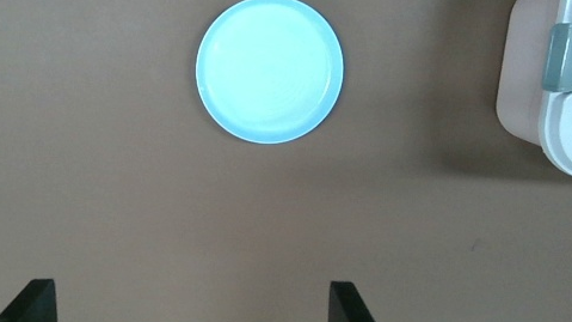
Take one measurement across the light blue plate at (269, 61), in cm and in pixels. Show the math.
True size ≈ 18.7 cm
Opposite edges: (196, 69), (343, 69)
Apparent size = 343 − 196 = 147 px
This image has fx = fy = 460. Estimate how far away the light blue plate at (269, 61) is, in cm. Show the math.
Depth = focal length × true size / apparent size = 460 × 18.7 / 147 = 58.5 cm
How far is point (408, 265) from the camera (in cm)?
64.3
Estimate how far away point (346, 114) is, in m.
0.611
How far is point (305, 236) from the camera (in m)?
0.641
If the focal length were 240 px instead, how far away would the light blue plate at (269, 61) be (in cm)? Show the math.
Depth = focal length × true size / apparent size = 240 × 18.7 / 147 = 30.5 cm
